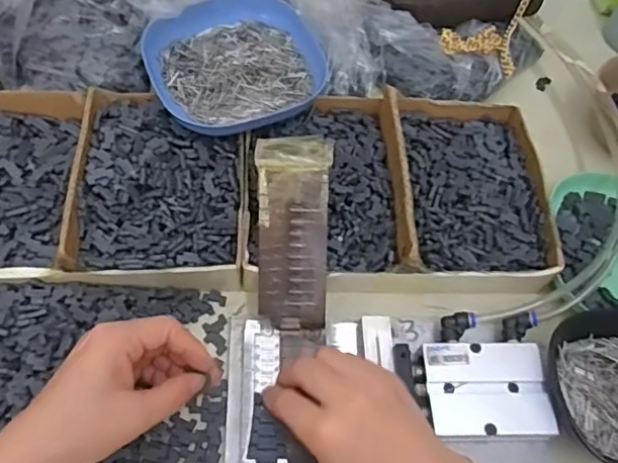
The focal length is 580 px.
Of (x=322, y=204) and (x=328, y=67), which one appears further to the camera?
(x=328, y=67)

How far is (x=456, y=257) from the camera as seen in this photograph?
1.457 feet

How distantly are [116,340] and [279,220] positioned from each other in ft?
0.466

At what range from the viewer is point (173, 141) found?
0.463 meters

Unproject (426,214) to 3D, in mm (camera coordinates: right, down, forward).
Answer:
(91, -14, 454)

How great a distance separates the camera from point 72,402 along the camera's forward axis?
306 mm

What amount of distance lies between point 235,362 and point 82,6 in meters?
0.338

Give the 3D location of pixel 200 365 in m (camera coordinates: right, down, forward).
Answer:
(-0.067, 0.082, 0.357)

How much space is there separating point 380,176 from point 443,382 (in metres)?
0.165

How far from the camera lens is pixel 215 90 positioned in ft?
1.576

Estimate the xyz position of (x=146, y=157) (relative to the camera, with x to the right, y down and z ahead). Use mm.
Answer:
(-130, -60, 451)

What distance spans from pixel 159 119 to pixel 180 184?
0.062 m

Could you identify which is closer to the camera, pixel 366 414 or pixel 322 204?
pixel 366 414

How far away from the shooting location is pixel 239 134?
468 mm

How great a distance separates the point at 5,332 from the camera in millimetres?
394

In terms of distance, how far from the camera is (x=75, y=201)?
0.411 m

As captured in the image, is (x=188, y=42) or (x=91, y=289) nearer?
(x=91, y=289)

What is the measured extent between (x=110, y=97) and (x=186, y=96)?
6.5 centimetres

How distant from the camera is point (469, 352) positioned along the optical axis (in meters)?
0.407

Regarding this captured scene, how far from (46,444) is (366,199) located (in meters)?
0.278

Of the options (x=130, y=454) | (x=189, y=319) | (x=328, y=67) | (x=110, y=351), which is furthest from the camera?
(x=328, y=67)

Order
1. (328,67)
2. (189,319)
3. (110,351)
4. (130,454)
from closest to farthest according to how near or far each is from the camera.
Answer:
(110,351) < (130,454) < (189,319) < (328,67)

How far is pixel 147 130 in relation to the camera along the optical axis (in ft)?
1.521
